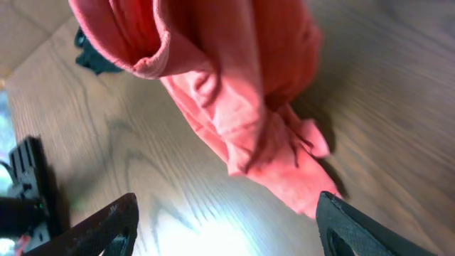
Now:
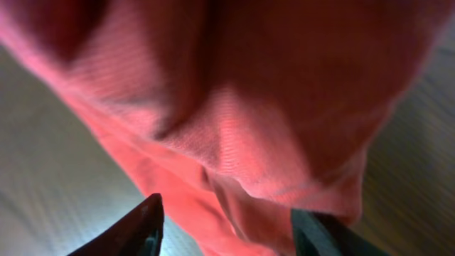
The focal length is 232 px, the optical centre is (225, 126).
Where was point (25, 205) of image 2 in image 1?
[157, 161]
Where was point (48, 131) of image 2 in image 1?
[166, 116]
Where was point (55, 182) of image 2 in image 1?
[173, 147]
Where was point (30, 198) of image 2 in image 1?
[159, 157]
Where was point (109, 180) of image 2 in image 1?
[205, 144]
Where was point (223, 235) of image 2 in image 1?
[283, 173]
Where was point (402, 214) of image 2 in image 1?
[439, 159]
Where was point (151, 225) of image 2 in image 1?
on the gripper
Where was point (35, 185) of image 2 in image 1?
[162, 149]
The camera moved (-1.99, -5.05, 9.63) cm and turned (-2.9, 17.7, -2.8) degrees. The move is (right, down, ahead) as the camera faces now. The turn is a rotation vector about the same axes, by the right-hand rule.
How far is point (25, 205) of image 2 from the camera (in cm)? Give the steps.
Same point in image 1: (157, 161)
Lens distortion: small
Corrected for the turn = (157, 161) rotated by (2.9, -17.7, 2.8) degrees = (67, 148)
Disparity in y = 148 - 205 = -57 px
Pixels from centre = 148 - 126 = 22 px
Depth = (focal length * move down - pixels from centre * move ahead) / disparity = (232 * (-5.05) - 22 * 9.63) / (-57) = (-1171.6 - 211.86) / (-57) = -1383.46 / (-57) = 24.3 cm
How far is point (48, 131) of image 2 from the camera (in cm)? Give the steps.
Same point in image 1: (166, 116)
Lens distortion: small
Corrected for the turn = (166, 116) rotated by (2.9, -17.7, 2.8) degrees = (81, 97)
Disparity in y = 97 - 131 = -34 px
Pixels from centre = 97 - 126 = -29 px
Depth = (focal length * move down - pixels from centre * move ahead) / disparity = (232 * (-5.05) - (-29) * 9.63) / (-34) = (-1171.6 - (-279.27)) / (-34) = -892.33 / (-34) = 26.2 cm
